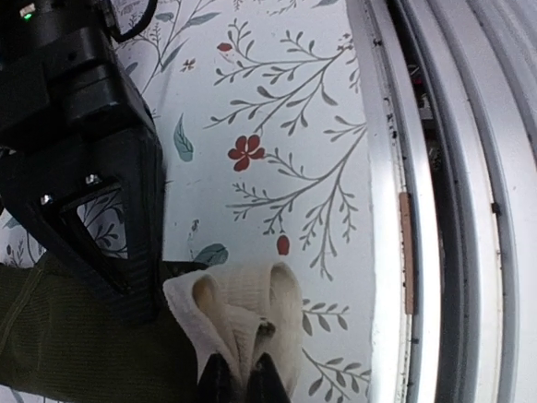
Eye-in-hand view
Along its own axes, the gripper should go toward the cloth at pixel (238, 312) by 1 millimetre left and 18 millimetres up.
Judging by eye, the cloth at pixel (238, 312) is 93 millimetres from the camera.
